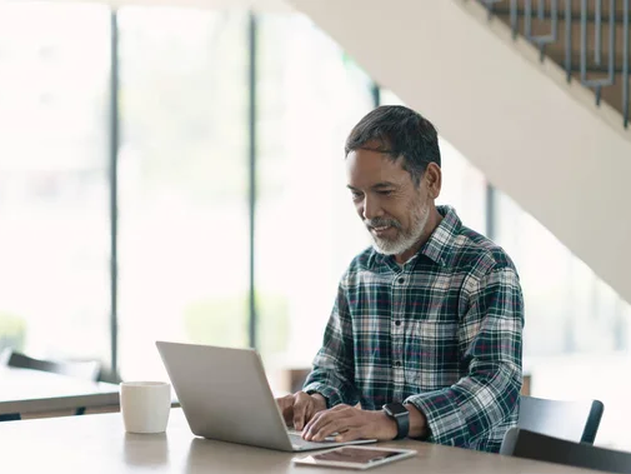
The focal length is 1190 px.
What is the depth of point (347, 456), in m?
2.021
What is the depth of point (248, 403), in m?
2.176
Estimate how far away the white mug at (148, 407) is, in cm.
232.4
